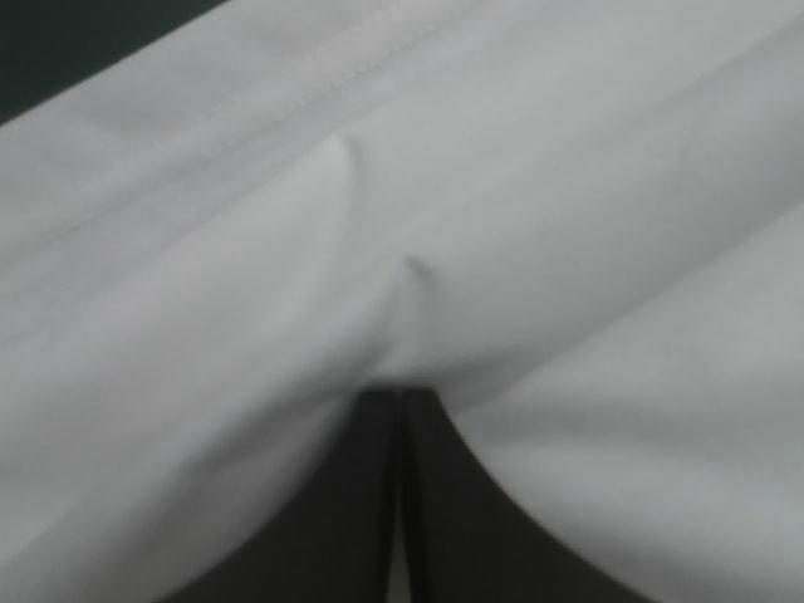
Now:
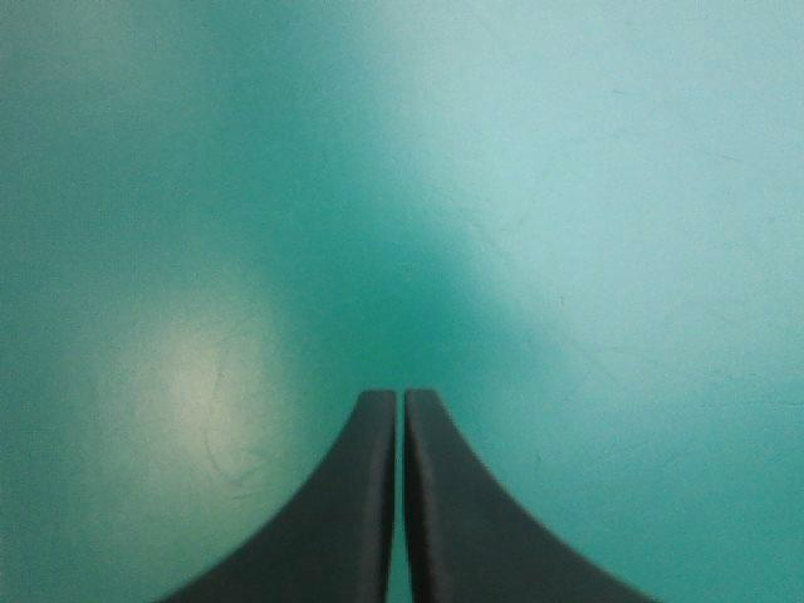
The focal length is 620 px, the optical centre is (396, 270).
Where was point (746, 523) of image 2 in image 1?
out of view
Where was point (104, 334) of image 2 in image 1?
out of view
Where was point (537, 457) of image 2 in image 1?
out of view
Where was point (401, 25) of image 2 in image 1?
out of view
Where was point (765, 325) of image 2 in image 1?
out of view
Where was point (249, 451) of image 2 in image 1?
out of view
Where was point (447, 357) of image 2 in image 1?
out of view
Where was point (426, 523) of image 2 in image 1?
on the gripper
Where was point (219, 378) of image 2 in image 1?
out of view
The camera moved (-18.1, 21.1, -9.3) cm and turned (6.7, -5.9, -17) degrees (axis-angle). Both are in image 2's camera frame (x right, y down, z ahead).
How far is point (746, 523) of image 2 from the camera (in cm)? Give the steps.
Same point in image 1: out of view, so can't triangulate
Estimated depth ≈ 22.0 cm
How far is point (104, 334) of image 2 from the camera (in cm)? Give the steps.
Same point in image 1: out of view, so can't triangulate
Estimated depth ≈ 23.7 cm
